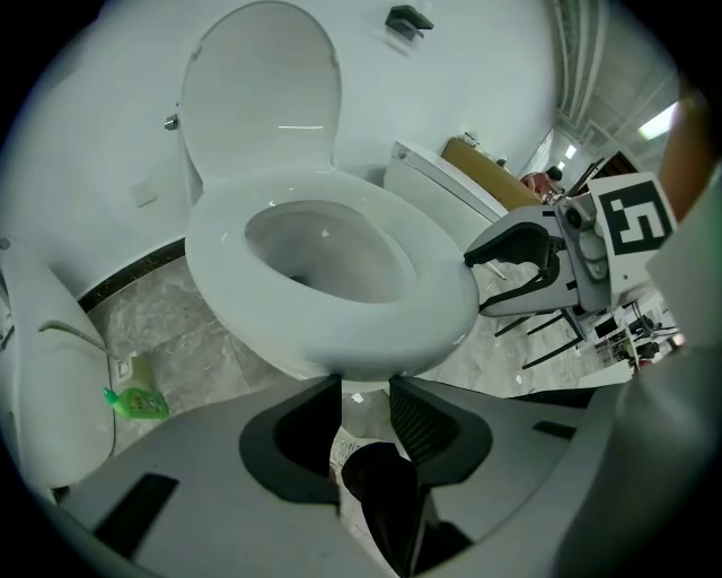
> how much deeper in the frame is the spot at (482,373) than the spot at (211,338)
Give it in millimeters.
228 mm.
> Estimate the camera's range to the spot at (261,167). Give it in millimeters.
296 mm.
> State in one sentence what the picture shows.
The picture shows a wide-angle view of a white toilet with its lid up, with one gripper in the foreground and another at the toilet's right side.
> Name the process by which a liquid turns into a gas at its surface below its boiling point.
The process is called evaporation.
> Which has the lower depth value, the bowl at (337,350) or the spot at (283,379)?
The bowl at (337,350).
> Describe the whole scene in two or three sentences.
A white toilet with its lid raised stands against a white wall on a grey marbled floor, with a green bottle on the floor to the left. Gripper jaws reach in from the bottom of the view, and another gripper with a black-and-white square marker is at the right edge of the toilet. Behind it on the right, a larger room with ceiling lights and assorted items is visible.
